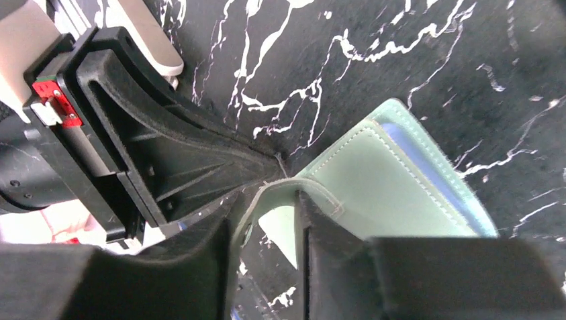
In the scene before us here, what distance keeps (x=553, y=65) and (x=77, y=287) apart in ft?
0.487

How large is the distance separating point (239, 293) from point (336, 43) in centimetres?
24.3

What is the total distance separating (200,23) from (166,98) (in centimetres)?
10.3

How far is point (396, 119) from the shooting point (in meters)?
0.139

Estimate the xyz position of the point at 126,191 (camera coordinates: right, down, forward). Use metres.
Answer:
(-0.086, 0.017, 0.159)

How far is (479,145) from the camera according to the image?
0.122 meters

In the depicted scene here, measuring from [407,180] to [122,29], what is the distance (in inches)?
6.22

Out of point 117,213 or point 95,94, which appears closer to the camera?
point 95,94

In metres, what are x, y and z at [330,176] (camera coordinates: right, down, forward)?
(0.026, 0.009, 0.159)

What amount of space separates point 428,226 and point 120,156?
0.148 meters

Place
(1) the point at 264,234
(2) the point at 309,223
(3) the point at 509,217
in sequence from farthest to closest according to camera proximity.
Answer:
(1) the point at 264,234 → (3) the point at 509,217 → (2) the point at 309,223

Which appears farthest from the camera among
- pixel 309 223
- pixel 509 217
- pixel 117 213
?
pixel 117 213

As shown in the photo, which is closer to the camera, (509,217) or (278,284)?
(509,217)

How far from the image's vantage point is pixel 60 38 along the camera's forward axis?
133mm

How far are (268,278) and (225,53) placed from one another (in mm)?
185

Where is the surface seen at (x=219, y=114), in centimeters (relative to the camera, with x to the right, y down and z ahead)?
(-5.2, -3.7, 23.9)

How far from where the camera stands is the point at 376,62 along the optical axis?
0.144 metres

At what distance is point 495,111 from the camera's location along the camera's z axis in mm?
116

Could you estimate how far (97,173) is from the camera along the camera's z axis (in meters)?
0.136

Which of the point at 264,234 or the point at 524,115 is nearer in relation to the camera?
the point at 524,115

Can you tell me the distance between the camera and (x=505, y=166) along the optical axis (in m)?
0.118

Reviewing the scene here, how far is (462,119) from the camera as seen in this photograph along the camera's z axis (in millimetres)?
124

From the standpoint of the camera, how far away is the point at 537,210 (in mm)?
114
